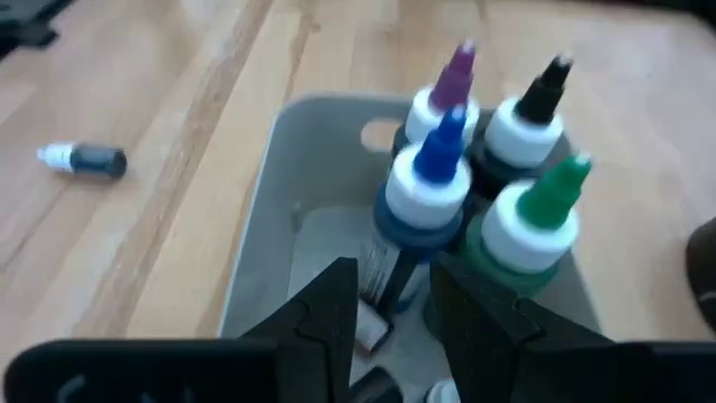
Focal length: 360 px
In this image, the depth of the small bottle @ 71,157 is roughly 8.5 in.
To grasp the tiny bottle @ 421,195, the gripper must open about 1.2 in.
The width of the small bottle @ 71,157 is 0.7 in.
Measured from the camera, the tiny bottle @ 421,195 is 4.6 in away.
